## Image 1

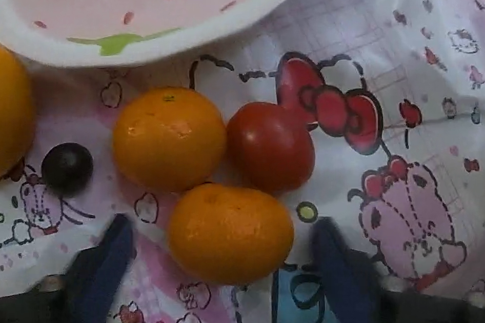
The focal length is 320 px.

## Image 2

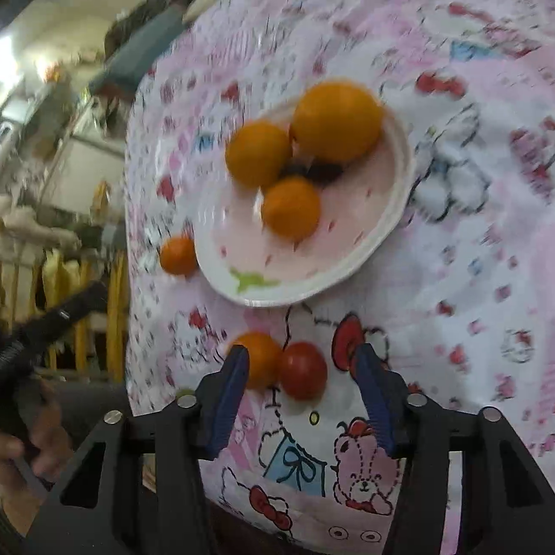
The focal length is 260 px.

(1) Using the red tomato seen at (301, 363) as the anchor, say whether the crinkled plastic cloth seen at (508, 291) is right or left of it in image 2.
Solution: right
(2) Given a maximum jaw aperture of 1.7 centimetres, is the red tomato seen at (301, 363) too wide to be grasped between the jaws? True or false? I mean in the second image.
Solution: True.
